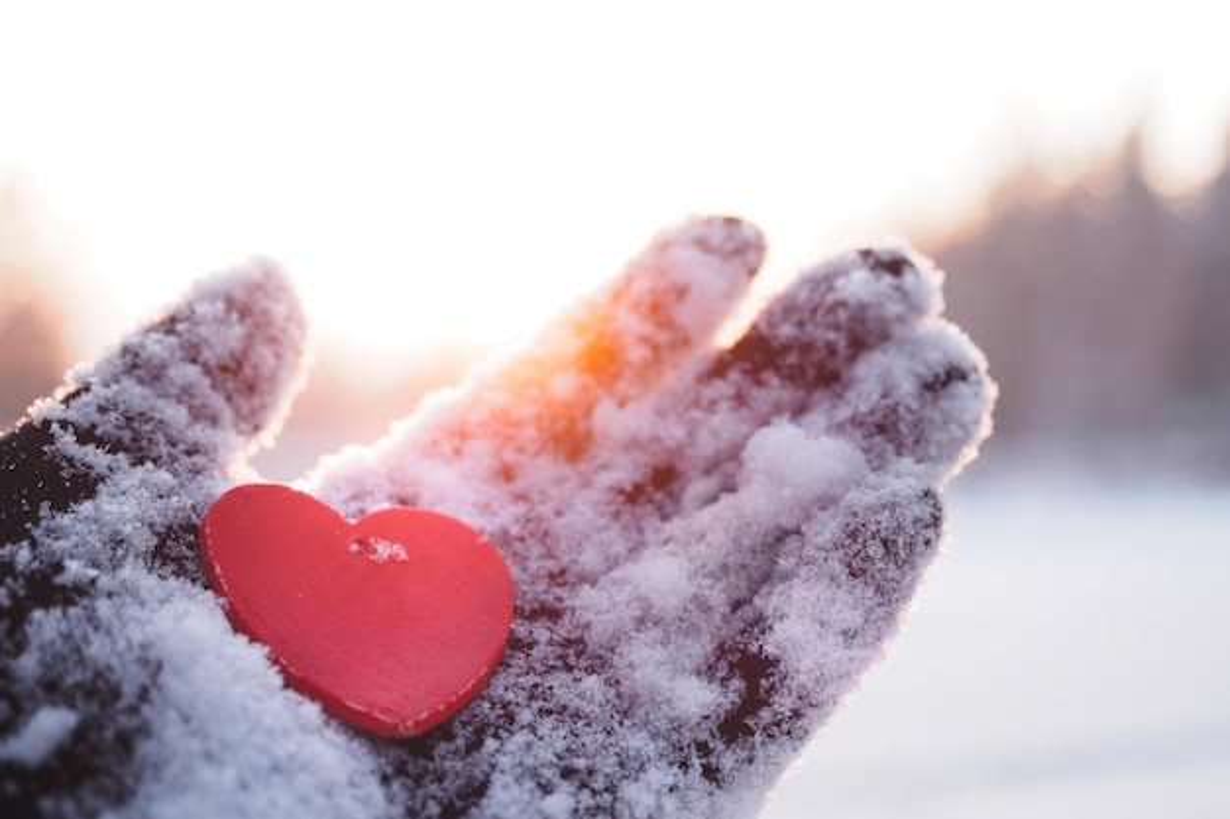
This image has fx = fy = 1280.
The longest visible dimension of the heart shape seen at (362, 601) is 47 mm.
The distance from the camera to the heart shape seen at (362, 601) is 189 mm.
